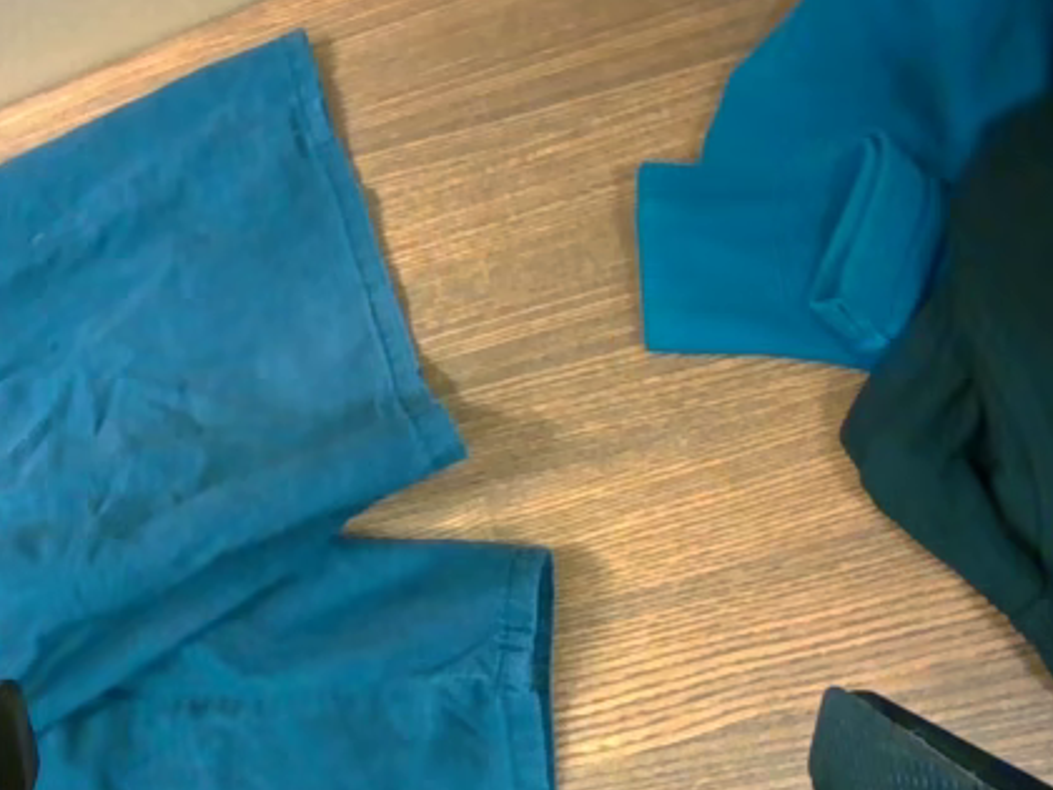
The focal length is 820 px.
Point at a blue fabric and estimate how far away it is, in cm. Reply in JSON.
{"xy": [791, 229], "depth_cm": 30.3}
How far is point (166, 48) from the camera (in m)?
0.41
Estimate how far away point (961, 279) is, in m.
0.27
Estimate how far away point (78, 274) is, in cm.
38.2
